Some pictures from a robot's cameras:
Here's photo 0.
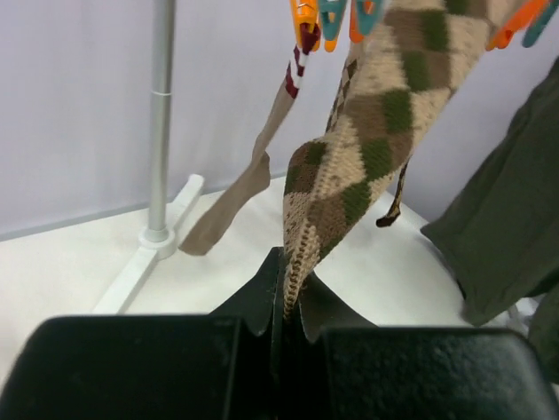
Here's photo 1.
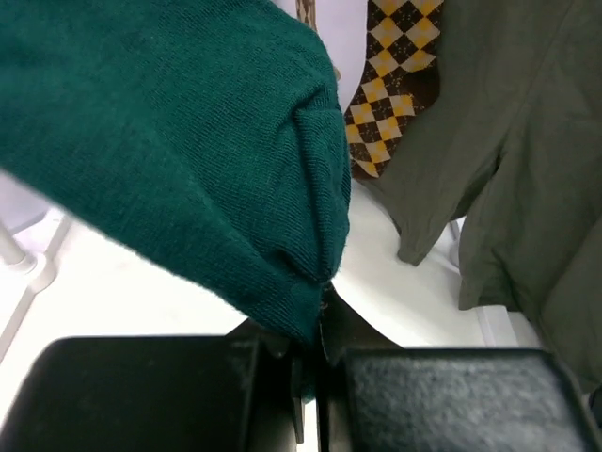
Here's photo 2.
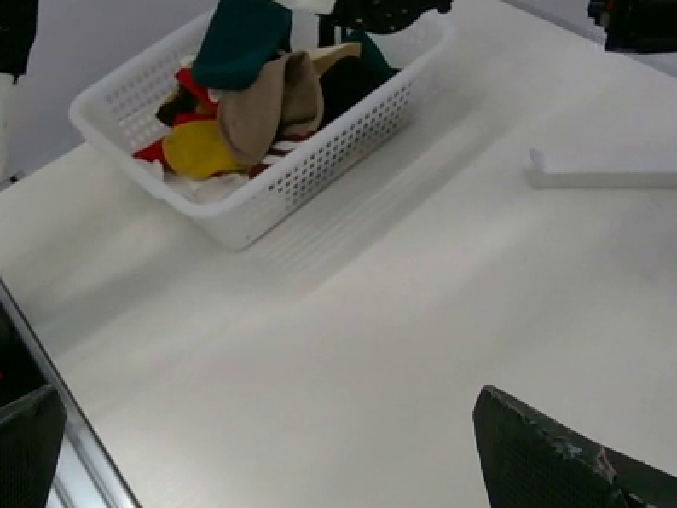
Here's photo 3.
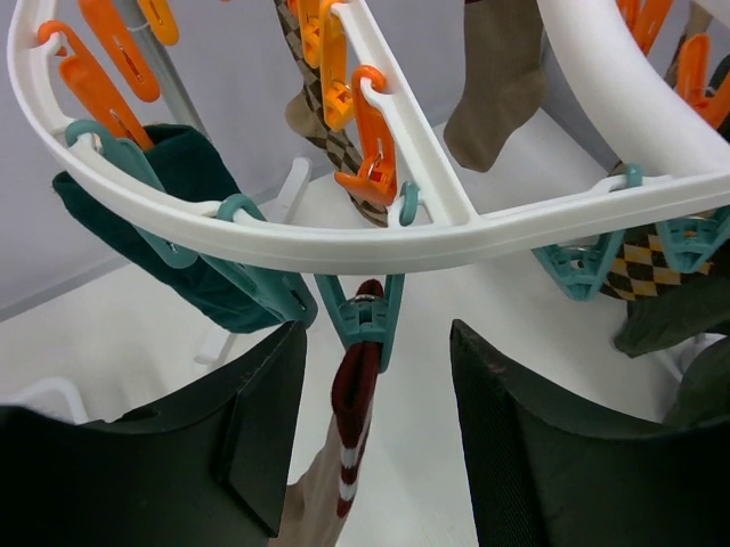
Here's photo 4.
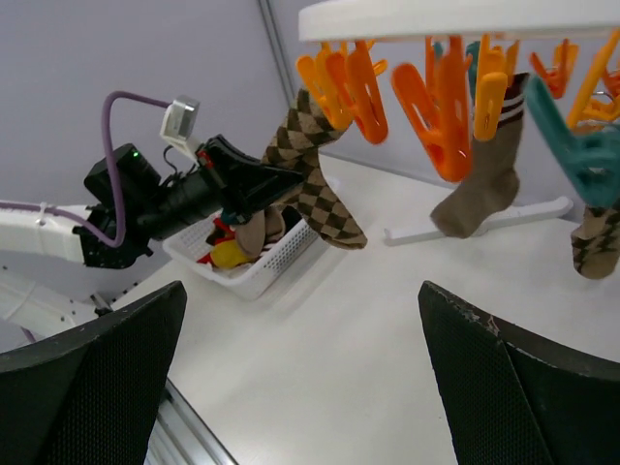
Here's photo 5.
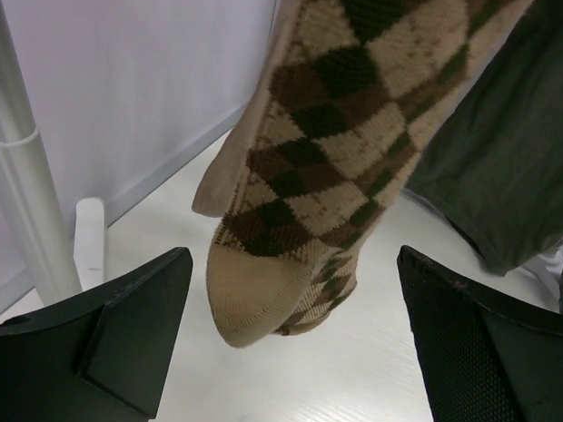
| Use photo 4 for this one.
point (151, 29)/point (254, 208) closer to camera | Point (254, 208) |
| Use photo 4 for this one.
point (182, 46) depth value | 86.2 centimeters |
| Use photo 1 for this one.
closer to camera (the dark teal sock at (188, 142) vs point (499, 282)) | The dark teal sock at (188, 142) |
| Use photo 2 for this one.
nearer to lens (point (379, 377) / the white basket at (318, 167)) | Point (379, 377) |
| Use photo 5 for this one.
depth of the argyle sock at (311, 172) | 11.2 centimeters |
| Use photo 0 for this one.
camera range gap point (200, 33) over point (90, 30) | 8.5 centimeters |
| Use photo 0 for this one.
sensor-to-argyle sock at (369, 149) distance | 9.0 centimeters |
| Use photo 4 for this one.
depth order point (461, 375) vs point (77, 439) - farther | Point (461, 375) |
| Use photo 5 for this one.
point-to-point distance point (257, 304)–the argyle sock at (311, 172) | 5.6 centimeters |
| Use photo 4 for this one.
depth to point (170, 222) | 46.0 centimeters |
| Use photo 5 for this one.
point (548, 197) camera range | 43.7 centimeters |
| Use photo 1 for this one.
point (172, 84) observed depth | 7.3 centimeters |
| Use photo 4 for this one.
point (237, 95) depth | 100.5 centimeters |
